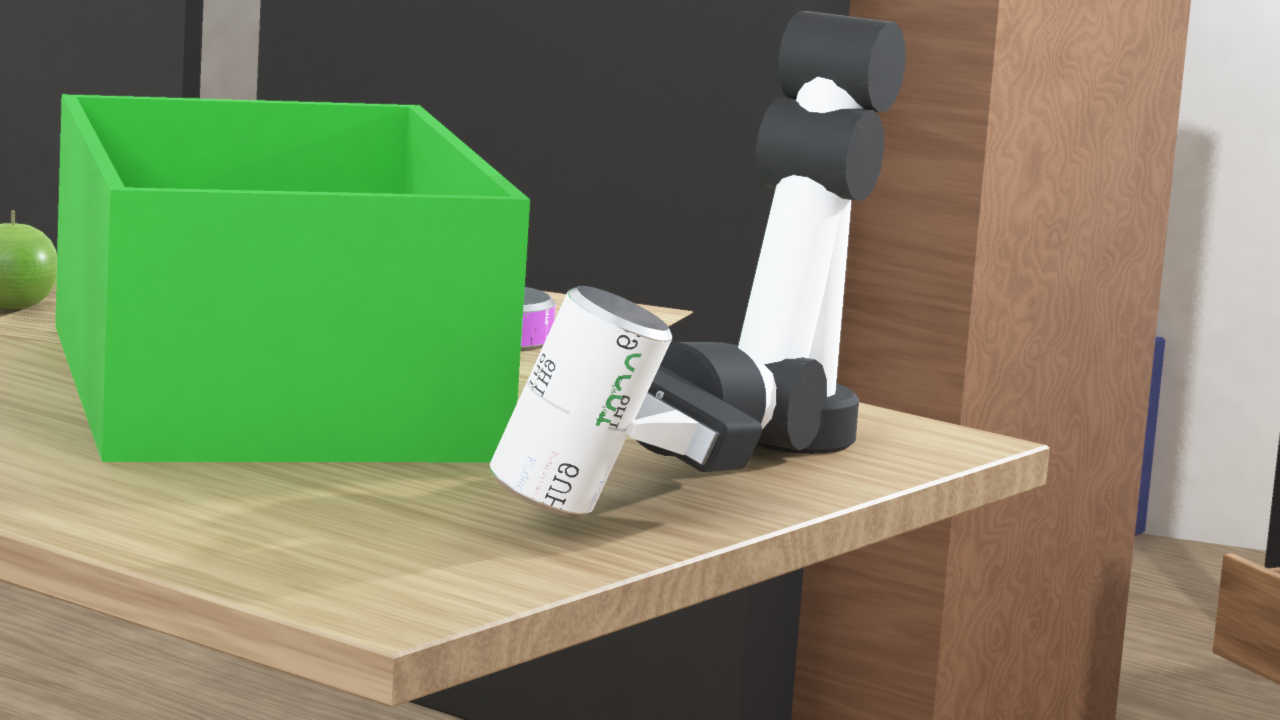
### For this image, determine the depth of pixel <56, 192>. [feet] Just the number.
14.3

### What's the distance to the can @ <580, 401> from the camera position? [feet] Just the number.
6.0

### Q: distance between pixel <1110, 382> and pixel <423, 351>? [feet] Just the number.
5.6

